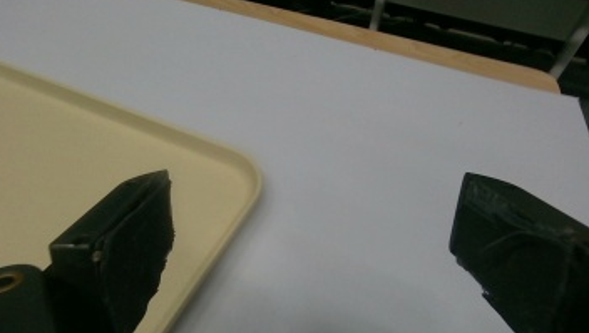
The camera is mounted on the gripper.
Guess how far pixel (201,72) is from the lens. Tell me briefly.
Close to 345 mm.

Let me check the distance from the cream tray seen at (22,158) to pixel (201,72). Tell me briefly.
Just about 166 mm.

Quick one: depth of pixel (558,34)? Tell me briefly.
1254 mm or so.

